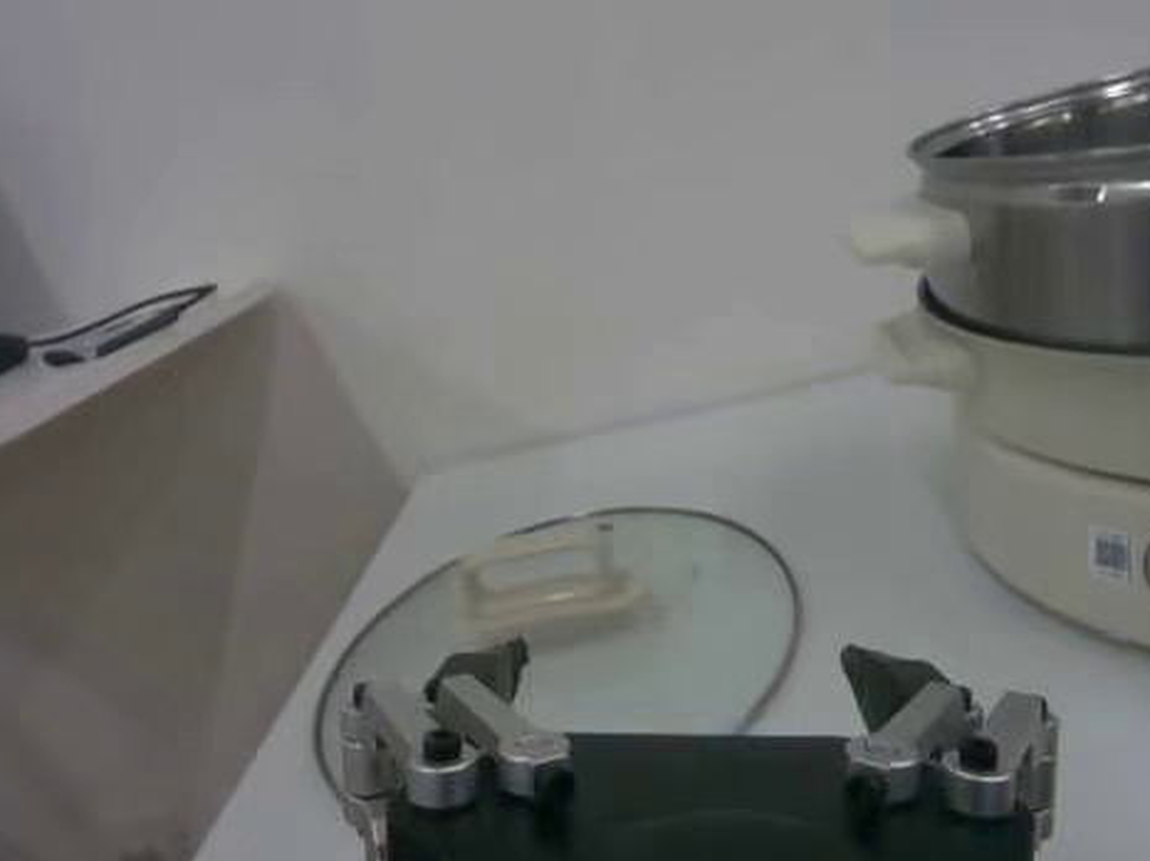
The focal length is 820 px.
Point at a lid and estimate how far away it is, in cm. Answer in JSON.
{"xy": [644, 595], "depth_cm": 45.3}
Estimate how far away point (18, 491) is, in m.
0.816
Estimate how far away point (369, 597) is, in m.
0.582
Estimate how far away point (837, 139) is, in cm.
65.3
